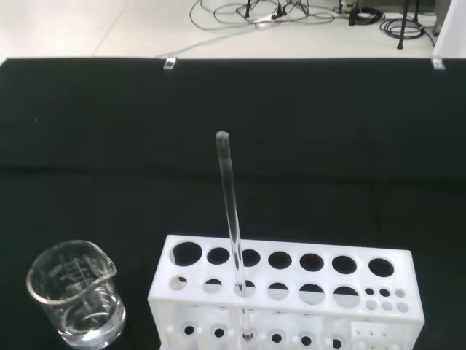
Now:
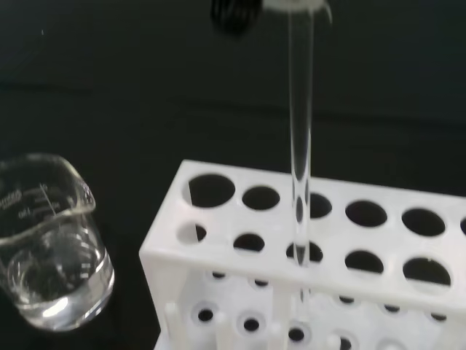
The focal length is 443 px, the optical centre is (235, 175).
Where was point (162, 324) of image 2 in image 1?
[163, 339]
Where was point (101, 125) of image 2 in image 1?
[97, 197]
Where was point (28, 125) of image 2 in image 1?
[41, 202]
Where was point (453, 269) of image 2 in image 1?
[325, 289]
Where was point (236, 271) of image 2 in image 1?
[205, 303]
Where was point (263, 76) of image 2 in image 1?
[215, 145]
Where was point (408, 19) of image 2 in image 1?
[322, 88]
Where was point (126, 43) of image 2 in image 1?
[106, 122]
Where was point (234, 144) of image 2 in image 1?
[198, 203]
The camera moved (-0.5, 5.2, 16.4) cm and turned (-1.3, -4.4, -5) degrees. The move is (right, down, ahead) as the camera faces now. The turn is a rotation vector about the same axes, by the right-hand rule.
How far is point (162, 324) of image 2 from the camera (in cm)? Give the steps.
In image 1: (163, 339)
Lens distortion: small
With the camera's turn undone = (163, 339) rotated by (1.3, 4.4, 5) degrees = (185, 321)
Disparity in x = 185 - 162 = 23 px
Pixels from centre = 185 - 235 = -50 px
Depth = (focal length * move right - pixels from centre * move ahead) / disparity = (443 * (-0.5) - (-50) * 16.4) / 23 = (-221.5 - (-820)) / 23 = 598.5 / 23 = 26.0 cm
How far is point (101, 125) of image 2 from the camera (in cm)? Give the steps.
In image 1: (97, 197)
Lens distortion: small
With the camera's turn undone = (97, 197) rotated by (1.3, 4.4, 5) degrees = (133, 176)
Disparity in y = 176 - 125 = 51 px
Pixels from centre = 176 - 175 = 1 px
Depth = (focal length * move down - pixels from centre * move ahead) / disparity = (443 * 5.2 - 1 * 16.4) / 51 = (2303.6 - 16.4) / 51 = 2287.2 / 51 = 44.8 cm
